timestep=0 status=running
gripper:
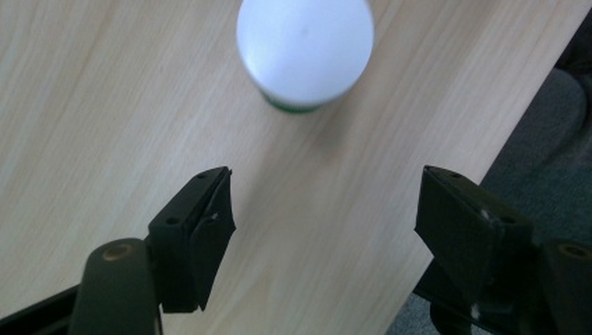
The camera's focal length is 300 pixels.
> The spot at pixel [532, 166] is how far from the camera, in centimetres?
21.5 centimeters.
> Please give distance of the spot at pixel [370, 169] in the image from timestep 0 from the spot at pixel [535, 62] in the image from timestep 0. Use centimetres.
9.6 centimeters.
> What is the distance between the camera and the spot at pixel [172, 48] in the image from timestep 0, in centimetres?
13.7 centimeters.
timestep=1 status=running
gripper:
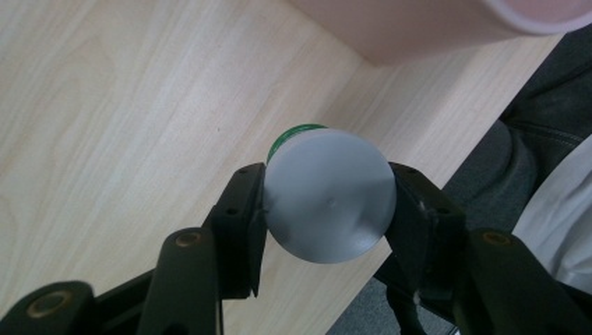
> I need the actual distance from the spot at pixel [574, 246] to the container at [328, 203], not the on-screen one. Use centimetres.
32.4 centimeters.
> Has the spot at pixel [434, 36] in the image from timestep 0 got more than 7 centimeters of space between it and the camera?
Yes.
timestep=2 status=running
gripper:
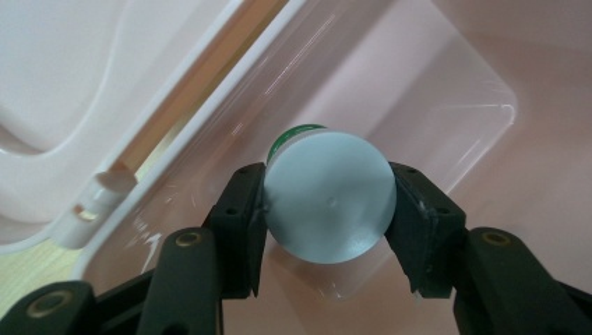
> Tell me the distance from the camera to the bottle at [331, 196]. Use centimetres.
8.9 centimeters.
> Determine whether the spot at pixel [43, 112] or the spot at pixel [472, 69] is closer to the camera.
The spot at pixel [43, 112].
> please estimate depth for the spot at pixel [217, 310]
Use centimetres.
5.1 centimeters.
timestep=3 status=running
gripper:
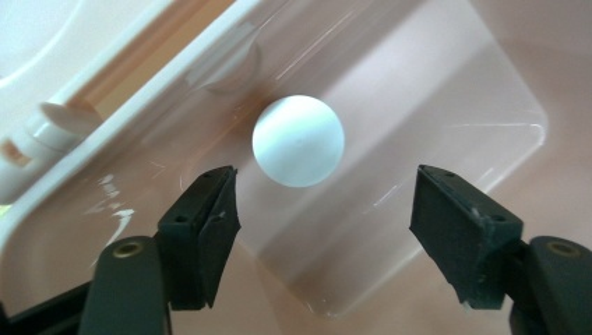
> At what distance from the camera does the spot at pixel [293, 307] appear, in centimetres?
19.8 centimeters.
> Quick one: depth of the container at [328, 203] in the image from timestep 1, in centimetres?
8.9 centimeters.
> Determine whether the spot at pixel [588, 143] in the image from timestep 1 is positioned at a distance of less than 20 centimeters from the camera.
No.
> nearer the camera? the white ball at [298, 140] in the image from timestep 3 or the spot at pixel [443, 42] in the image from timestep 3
The white ball at [298, 140] in the image from timestep 3.
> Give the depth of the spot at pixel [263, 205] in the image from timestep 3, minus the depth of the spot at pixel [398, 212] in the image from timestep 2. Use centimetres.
10.3 centimeters.
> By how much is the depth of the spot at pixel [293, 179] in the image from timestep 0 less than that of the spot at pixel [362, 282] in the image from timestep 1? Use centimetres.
9.7 centimeters.
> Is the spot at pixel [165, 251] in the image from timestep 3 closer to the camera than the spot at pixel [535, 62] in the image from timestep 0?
Yes.
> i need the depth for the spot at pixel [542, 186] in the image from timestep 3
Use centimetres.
17.9 centimeters.
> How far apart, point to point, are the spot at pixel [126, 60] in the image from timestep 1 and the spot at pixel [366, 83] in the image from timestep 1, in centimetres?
15.8 centimeters.
